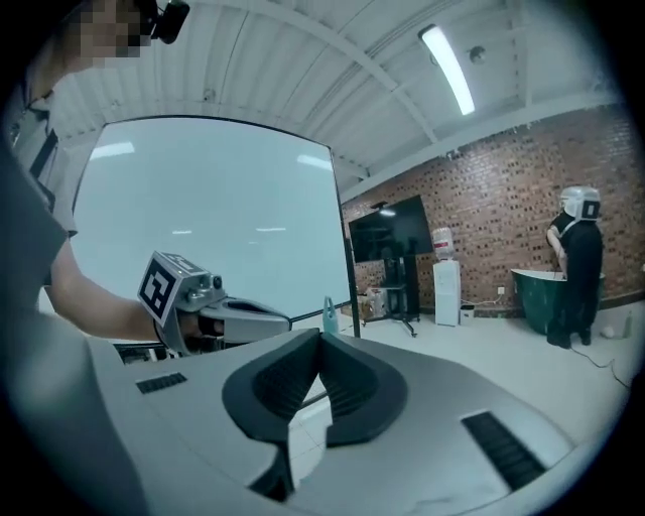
3D dist pixel (196, 257) to pixel (400, 157)	3.14 metres.
pixel (206, 206) camera distance	0.43 metres.
distance camera to pixel (337, 252)	0.72 metres.
spatial distance pixel (415, 304) to pixel (337, 252)	2.20 metres.
extra camera distance pixel (400, 157) compared to pixel (196, 257)	1.81 metres.
pixel (415, 304) range from camera	2.14 metres.
